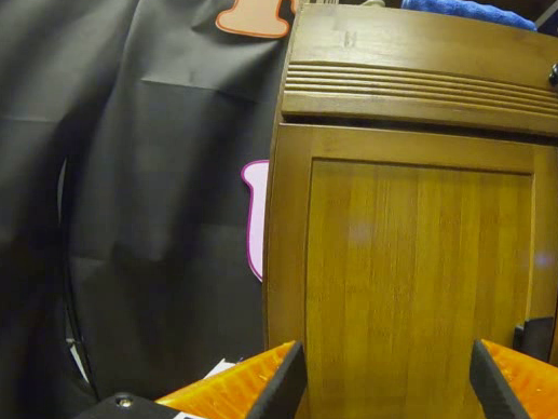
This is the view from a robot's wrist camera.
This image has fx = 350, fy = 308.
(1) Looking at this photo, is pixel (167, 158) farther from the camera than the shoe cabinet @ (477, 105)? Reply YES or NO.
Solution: YES
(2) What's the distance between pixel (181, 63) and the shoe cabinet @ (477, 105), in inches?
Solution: about 21.5 in
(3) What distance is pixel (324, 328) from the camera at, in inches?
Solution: about 10.6 in
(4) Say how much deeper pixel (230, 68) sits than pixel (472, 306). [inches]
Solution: about 14.5 in
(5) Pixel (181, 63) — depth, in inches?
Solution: about 23.4 in
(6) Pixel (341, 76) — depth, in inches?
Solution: about 10.8 in
